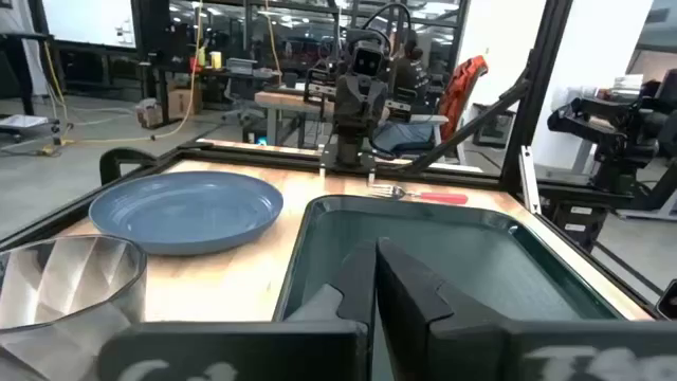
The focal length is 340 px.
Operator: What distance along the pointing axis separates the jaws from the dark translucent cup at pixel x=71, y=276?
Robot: approx. 0.095 metres
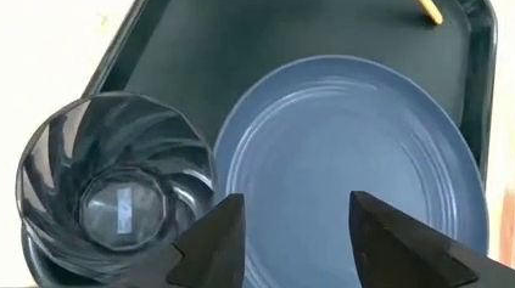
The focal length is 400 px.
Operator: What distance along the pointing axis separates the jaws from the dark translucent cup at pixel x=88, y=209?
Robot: approx. 0.140 metres
